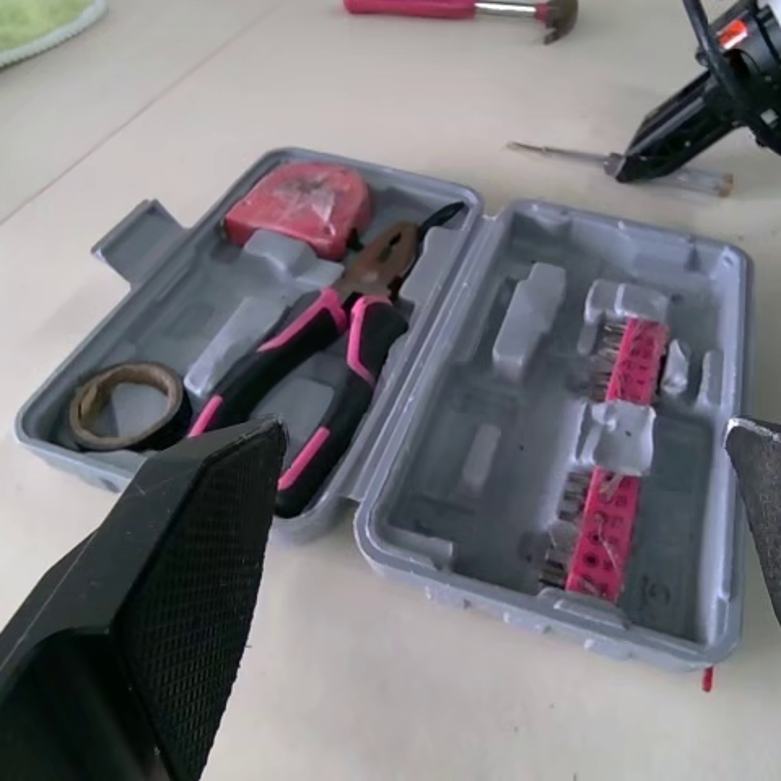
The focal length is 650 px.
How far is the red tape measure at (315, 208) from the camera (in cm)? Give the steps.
Physical size ≈ 6.0 cm
Edge pixels: (245, 197), (368, 217)
Apparent size = √((368 − 245)² + (217 − 197)²) = 125 px
Distance from the camera = focal length × physical size / apparent size = 650 × 6.0 / 125 = 31.2 cm
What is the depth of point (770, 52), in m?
0.282
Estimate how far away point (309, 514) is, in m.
0.209
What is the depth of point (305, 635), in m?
0.200
